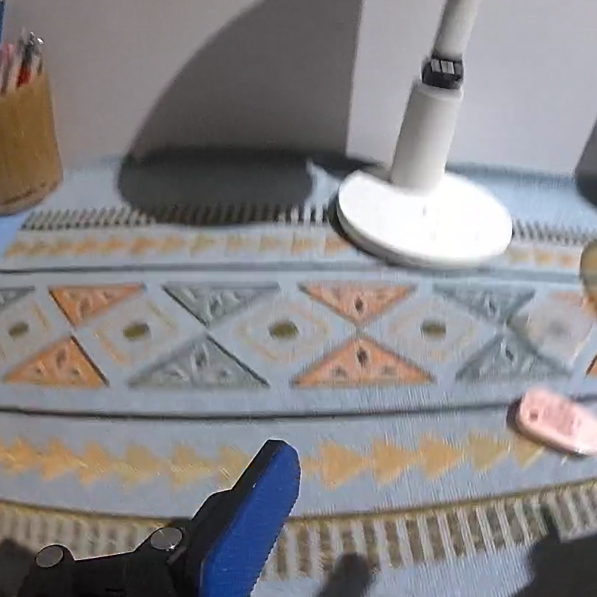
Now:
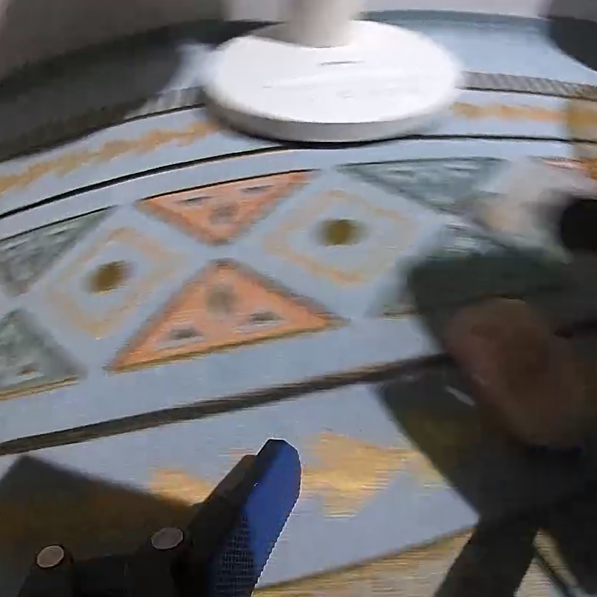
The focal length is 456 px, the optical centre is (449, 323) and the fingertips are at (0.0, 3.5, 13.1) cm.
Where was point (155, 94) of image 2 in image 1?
[295, 206]
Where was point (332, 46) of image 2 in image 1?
[423, 195]
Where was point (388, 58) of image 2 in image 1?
[462, 208]
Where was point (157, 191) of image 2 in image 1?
[309, 281]
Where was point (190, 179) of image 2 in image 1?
[331, 278]
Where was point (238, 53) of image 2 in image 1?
[357, 188]
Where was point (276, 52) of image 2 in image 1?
[384, 193]
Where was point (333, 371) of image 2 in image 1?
[431, 405]
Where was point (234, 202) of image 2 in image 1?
[363, 299]
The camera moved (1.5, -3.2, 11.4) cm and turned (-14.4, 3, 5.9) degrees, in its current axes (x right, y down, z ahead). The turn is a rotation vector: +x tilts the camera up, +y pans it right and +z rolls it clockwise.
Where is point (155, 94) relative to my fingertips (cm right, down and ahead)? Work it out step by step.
Same point in image 1: (295, 206)
Lens distortion: too large to triangulate
Depth by eye: about 21.2 cm
Right of the camera: about -18.2 cm
Down from the camera: about -14.2 cm
From the fingertips = (right, down, depth) - fingertips = (-18.2, -14.2, 21.2) - (0.0, 3.5, 13.1) = (-18.2, -17.7, 8.1) cm
Between the fingers? no
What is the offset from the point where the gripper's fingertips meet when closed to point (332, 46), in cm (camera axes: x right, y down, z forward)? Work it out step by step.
Same point in image 1: (423, 195)
Lens distortion: too large to triangulate
Depth by eye: about 24.3 cm
Right of the camera: about -7.4 cm
Down from the camera: about -17.6 cm
From the fingertips = (right, down, depth) - fingertips = (-7.4, -17.6, 24.3) - (0.0, 3.5, 13.1) = (-7.4, -21.1, 11.2) cm
Between the fingers? no
